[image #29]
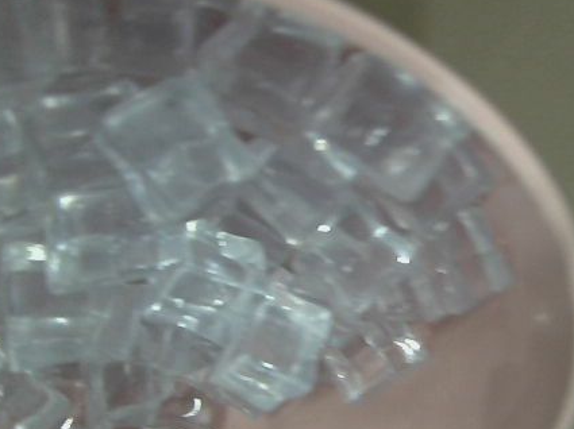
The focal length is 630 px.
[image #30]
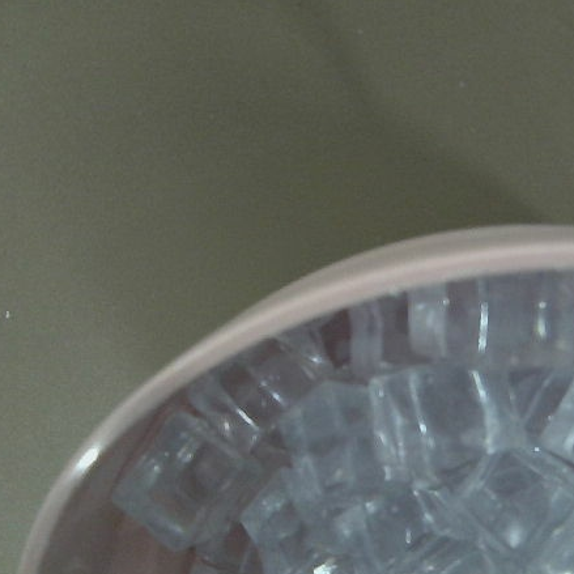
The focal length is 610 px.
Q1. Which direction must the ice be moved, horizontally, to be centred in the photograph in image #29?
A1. Right

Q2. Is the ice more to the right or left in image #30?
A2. Left

